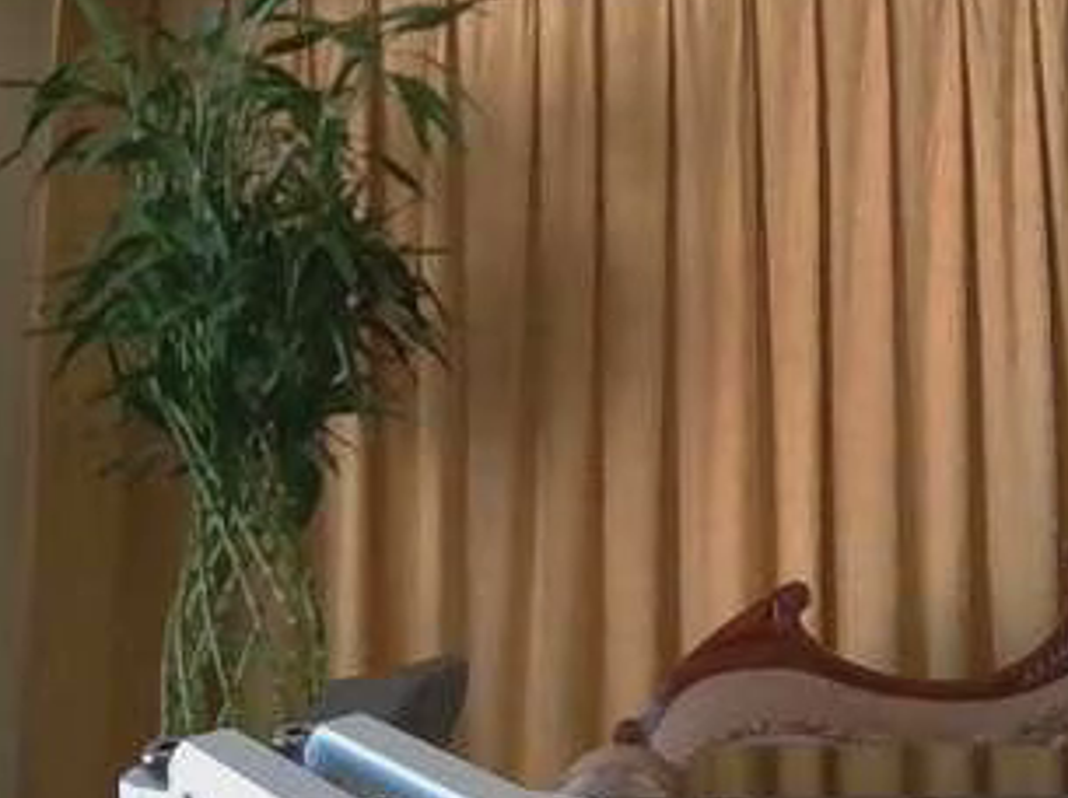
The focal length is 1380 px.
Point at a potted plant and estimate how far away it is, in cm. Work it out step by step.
Location: (250, 299)
Edge pixels: (50, 328), (417, 358)
Apparent size = √((417 − 50)² + (358 − 328)²) = 368 px
Real size ≈ 71.8 cm
Distance = focal length × real size ÷ apparent size = 1380 × 71.8 ÷ 368 = 269.2 cm
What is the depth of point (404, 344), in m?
2.96
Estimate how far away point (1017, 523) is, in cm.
315.8
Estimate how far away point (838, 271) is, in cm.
326.0
